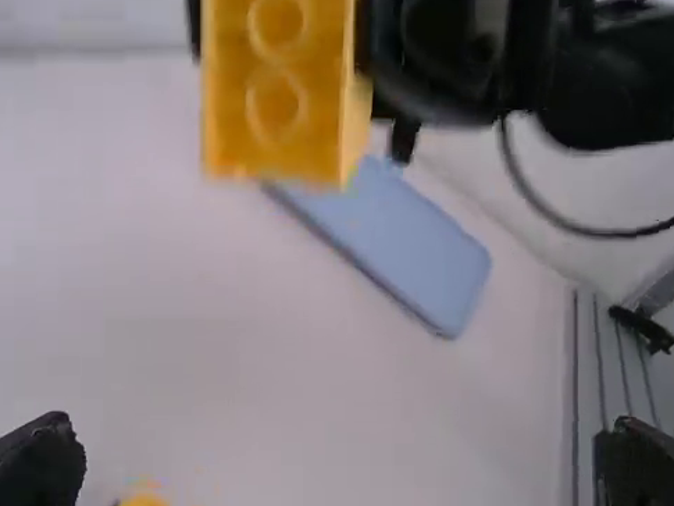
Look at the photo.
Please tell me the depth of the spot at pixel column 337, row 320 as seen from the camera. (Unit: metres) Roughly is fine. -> 0.51
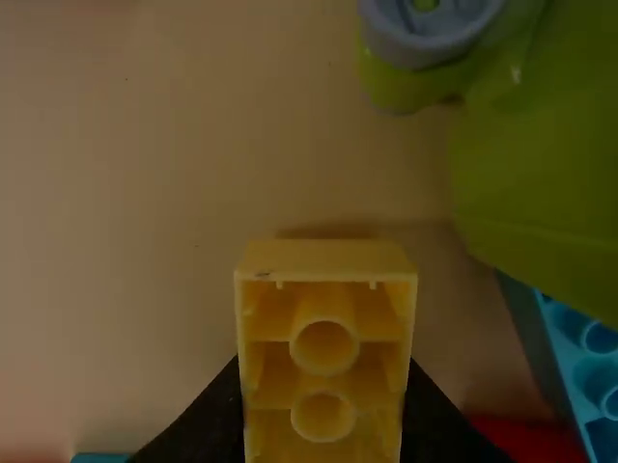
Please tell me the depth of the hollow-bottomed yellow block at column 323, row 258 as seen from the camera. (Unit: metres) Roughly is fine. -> 0.07
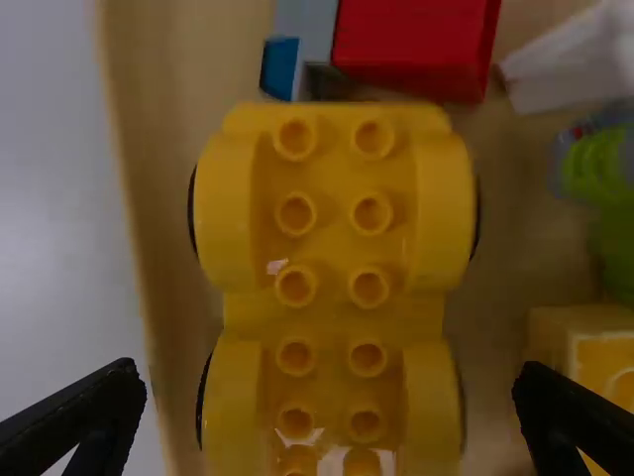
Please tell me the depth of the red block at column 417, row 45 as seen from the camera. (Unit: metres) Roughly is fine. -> 0.07
